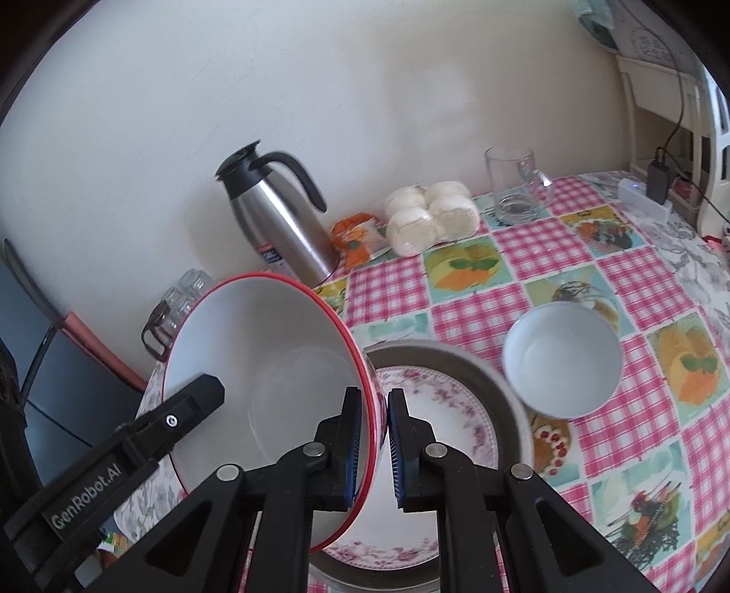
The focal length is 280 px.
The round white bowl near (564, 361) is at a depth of 0.22 metres.
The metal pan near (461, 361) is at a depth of 0.23 metres.
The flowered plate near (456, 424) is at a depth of 0.22 metres.
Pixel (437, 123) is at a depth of 0.42 metres.
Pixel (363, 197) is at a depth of 0.54 metres.
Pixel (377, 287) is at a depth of 0.42 metres.
